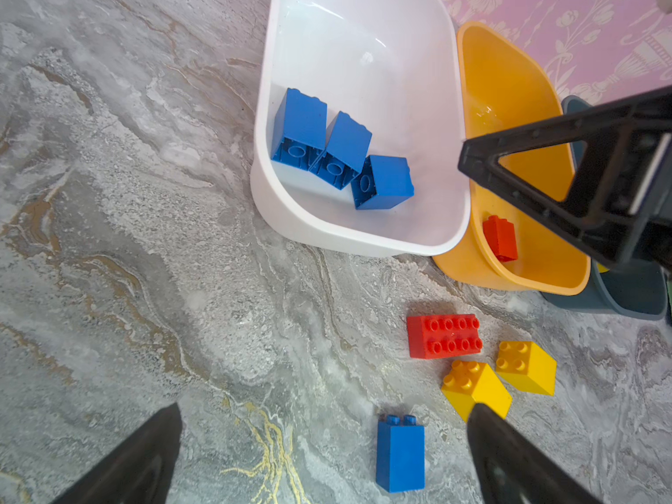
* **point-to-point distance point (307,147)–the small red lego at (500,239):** 223mm.
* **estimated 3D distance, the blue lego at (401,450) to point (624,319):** 437mm.
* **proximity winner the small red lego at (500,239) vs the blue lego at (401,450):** The blue lego.
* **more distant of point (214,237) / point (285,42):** Point (285,42).
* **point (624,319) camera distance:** 445mm.
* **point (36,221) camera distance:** 154mm.
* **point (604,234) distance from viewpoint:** 129mm.
